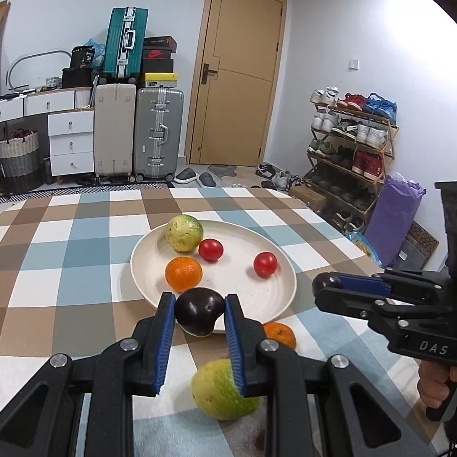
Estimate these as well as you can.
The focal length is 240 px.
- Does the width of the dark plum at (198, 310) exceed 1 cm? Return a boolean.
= true
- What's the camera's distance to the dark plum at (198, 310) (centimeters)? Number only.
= 11.1
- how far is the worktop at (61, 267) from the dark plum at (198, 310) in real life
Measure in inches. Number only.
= 9.2
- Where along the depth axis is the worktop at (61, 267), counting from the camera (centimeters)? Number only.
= 26.4
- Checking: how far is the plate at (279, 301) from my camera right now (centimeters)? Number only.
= 24.9
